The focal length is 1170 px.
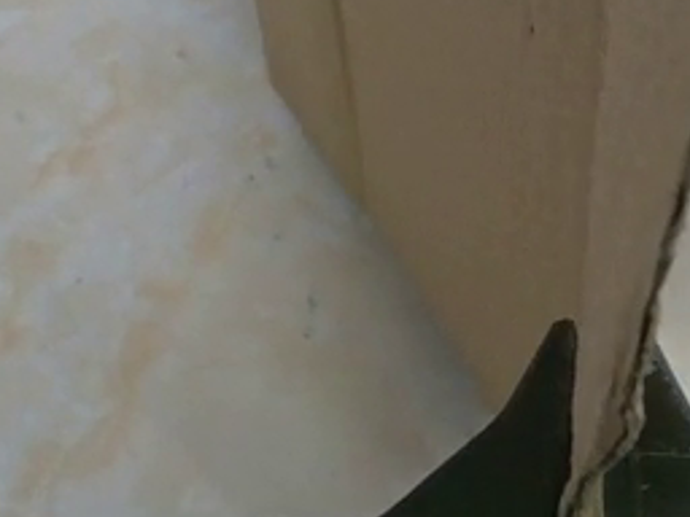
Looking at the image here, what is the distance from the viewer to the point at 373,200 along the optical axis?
0.295 meters

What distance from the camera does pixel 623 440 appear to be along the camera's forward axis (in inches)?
3.94

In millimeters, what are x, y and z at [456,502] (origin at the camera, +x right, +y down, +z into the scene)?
(9, 18, 88)

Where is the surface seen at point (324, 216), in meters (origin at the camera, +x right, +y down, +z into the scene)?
(-0.004, -0.011, 0.303)

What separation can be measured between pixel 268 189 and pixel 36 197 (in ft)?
0.178

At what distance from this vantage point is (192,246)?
0.981 ft

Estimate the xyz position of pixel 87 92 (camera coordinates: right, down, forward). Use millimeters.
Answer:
(-63, -42, 313)

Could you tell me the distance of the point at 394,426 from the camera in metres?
0.285

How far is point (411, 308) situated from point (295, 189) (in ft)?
0.141

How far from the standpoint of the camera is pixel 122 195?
0.303 m

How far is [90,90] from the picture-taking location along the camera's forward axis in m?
0.313

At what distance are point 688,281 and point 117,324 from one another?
14.2 cm

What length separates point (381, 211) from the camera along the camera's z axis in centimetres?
29.4

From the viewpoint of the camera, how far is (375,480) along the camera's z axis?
0.920 ft

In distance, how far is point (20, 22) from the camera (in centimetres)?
31.9
